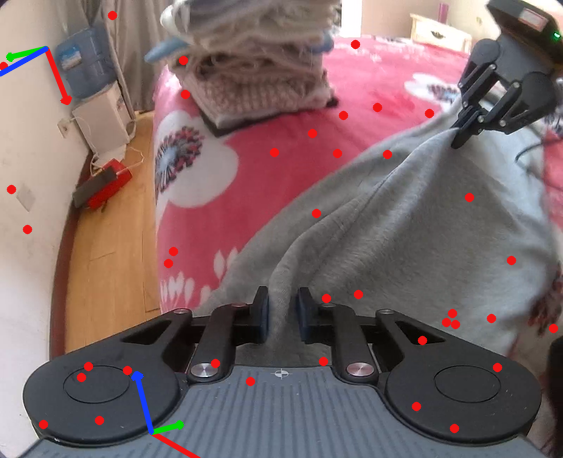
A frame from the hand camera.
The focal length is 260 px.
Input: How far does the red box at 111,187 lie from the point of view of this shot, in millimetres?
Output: 969
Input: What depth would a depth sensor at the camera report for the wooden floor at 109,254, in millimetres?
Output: 816
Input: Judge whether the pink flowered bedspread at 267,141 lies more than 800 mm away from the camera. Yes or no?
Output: no
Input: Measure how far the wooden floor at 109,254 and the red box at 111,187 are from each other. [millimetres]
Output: 338
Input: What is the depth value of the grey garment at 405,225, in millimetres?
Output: 187
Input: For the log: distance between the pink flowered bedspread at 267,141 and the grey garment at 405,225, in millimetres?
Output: 208
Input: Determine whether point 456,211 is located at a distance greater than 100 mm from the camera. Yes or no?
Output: yes
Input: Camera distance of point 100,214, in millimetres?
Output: 932
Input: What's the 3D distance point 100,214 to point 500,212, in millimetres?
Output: 1245
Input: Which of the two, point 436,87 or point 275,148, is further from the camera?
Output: point 436,87
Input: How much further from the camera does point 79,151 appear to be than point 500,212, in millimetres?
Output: 816
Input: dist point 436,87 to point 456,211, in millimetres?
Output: 436
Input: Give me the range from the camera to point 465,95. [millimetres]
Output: 224
